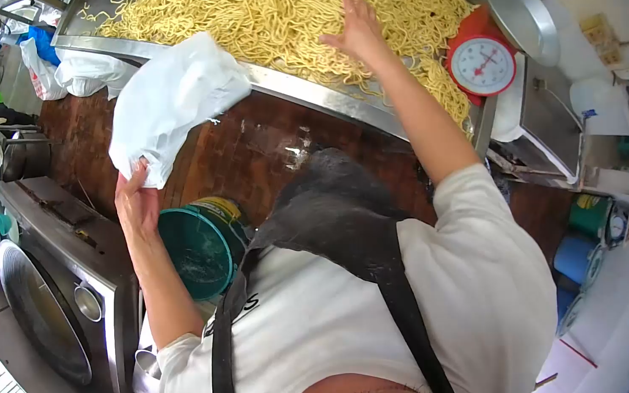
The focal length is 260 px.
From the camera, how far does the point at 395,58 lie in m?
0.369

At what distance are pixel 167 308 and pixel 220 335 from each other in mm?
200

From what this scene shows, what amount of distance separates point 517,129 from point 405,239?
0.821 m

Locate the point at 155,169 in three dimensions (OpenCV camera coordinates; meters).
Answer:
(-0.259, -0.043, 0.368)

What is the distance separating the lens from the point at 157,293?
35.3 cm

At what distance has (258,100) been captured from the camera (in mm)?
1363

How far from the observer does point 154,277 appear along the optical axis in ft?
1.164

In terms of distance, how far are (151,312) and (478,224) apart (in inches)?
19.43

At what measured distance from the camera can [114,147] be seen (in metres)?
0.365

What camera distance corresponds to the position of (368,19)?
0.381 metres

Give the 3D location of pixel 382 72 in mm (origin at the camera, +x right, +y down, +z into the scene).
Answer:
(112, -193, 369)

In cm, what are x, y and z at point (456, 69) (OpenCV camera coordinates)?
(42.0, -35.4, 60.9)

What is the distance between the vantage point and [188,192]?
148.1 centimetres

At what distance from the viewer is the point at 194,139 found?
1434 mm

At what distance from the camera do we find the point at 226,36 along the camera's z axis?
1.927 ft
